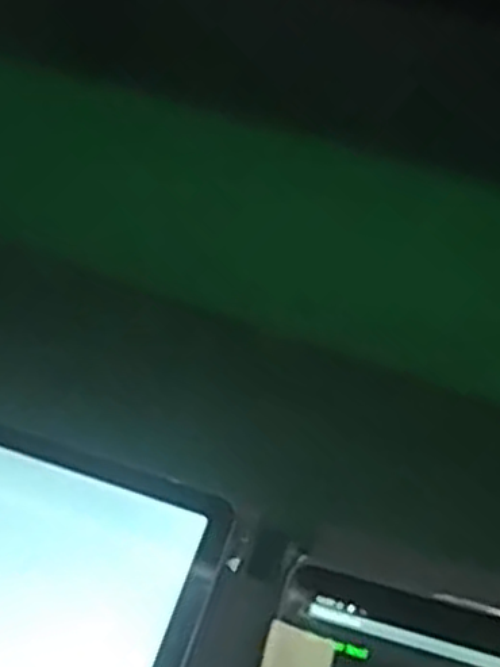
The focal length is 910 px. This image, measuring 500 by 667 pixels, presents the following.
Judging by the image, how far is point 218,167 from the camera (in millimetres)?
499

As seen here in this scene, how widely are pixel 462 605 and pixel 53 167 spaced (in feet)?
0.984

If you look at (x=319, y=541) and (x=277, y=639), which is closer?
(x=277, y=639)

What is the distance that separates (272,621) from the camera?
308 mm

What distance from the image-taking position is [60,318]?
424 millimetres

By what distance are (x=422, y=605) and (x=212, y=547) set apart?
7.3 centimetres

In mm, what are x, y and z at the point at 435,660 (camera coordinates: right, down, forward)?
(59, 105, 303)

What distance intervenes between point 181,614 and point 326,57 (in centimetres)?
38.2

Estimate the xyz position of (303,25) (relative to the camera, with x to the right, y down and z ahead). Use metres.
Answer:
(0.034, -0.199, 0.584)

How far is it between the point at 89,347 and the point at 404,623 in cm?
18.3

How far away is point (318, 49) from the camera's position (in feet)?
1.883

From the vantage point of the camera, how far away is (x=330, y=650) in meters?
0.302

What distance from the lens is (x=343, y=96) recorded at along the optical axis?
55.8 cm

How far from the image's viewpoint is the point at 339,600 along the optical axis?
31.4 centimetres

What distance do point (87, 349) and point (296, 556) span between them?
14.6cm

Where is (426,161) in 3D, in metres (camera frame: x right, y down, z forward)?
(0.102, -0.100, 0.535)

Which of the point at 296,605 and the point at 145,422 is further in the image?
the point at 145,422

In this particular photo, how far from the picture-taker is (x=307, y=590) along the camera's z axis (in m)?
0.315

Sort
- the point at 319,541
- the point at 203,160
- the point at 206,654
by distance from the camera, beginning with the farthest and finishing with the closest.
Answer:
the point at 203,160 > the point at 319,541 > the point at 206,654

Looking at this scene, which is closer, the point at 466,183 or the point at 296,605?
the point at 296,605

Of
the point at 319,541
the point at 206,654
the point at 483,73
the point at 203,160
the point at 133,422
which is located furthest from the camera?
the point at 483,73

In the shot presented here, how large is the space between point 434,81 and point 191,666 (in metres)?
0.399

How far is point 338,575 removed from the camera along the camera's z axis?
0.321 meters
